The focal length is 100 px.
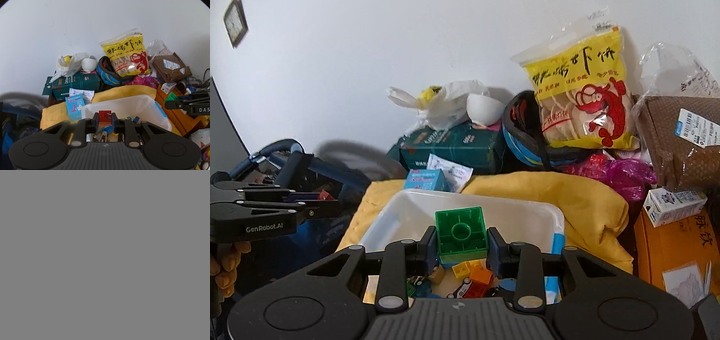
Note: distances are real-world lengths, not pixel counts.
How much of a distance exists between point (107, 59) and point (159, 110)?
428 mm

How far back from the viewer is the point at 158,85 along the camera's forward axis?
52.2 cm

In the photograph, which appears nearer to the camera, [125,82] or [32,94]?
[125,82]

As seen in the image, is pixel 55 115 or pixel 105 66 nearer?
pixel 55 115

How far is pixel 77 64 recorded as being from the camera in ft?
1.670

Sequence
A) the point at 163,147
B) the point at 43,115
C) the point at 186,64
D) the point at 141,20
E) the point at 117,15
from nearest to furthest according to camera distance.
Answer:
the point at 163,147 < the point at 43,115 < the point at 117,15 < the point at 141,20 < the point at 186,64

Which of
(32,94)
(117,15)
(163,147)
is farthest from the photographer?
(32,94)

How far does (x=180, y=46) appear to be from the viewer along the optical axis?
27.28 inches

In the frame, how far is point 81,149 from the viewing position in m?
0.056

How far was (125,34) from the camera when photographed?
51.6 cm

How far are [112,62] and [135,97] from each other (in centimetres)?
30.5

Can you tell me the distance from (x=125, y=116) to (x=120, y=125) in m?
0.337

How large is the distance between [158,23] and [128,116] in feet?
2.305

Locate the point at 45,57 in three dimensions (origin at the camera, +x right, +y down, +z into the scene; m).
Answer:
(-0.381, -0.230, 0.513)

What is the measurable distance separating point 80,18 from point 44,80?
1.605ft

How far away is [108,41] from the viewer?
21.32 inches

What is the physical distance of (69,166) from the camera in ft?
0.128

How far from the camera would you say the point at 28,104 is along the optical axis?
698 mm

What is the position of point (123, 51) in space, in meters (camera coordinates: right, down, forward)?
(0.109, -0.241, 0.531)

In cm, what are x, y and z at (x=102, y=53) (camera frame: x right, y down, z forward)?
(-1.6, -26.1, 61.5)

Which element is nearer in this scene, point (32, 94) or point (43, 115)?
point (43, 115)

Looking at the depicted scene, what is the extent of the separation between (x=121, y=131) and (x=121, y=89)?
0.430 m

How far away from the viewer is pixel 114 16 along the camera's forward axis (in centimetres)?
44.7
